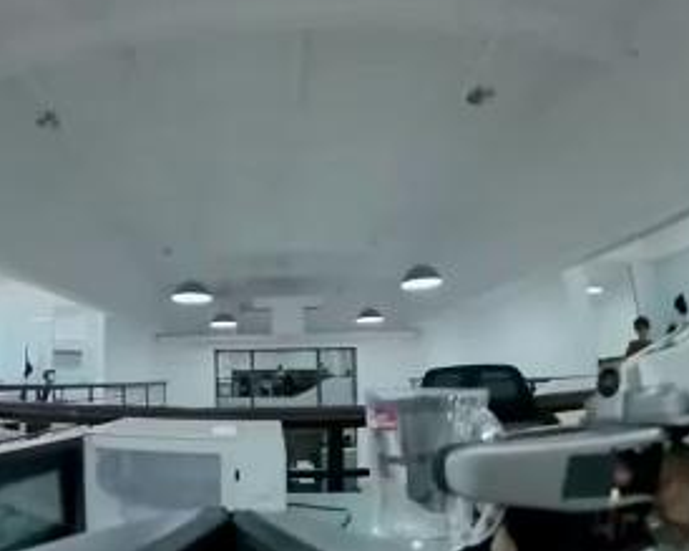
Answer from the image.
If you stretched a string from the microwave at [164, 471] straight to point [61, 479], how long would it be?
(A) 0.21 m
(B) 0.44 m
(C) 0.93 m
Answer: (A) 0.21 m
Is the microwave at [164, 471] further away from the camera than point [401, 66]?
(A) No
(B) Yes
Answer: (A) No
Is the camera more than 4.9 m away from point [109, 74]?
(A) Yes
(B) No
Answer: (B) No
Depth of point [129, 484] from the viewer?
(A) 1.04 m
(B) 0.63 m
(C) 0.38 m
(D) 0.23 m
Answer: (B) 0.63 m
